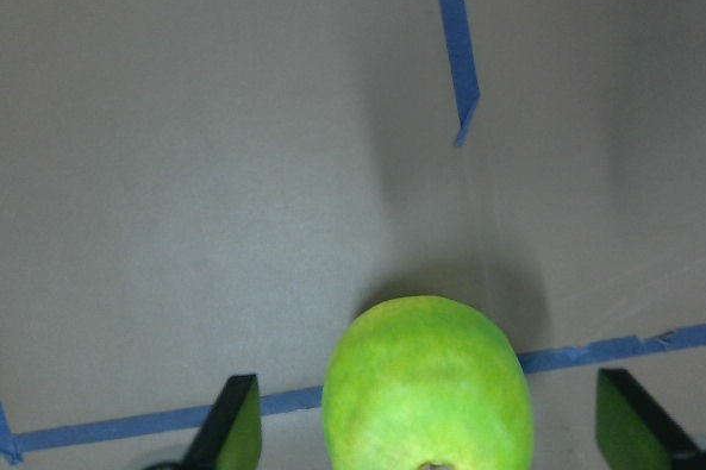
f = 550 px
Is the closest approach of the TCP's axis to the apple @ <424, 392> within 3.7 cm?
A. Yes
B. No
A
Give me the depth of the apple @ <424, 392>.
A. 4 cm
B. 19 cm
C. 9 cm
B
